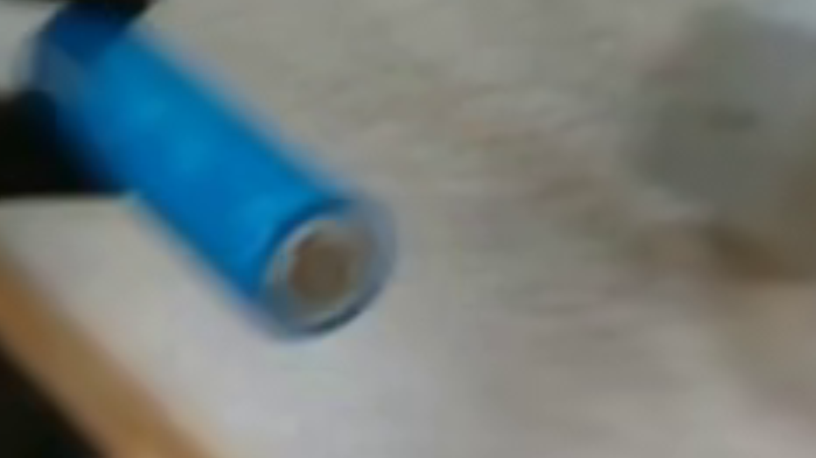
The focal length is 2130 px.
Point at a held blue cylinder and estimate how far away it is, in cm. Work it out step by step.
Pixel: (211, 166)
Opposite edges: (162, 227), (244, 117)
Size in the image = sqrt((244 - 162)**2 + (227 - 117)**2) = 137 px
True size ~ 1.5 cm
Depth = focal length * true size / size in the image = 2130 * 1.5 / 137 = 23.3 cm
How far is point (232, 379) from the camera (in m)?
0.52
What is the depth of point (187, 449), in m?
0.52
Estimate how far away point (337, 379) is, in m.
0.50
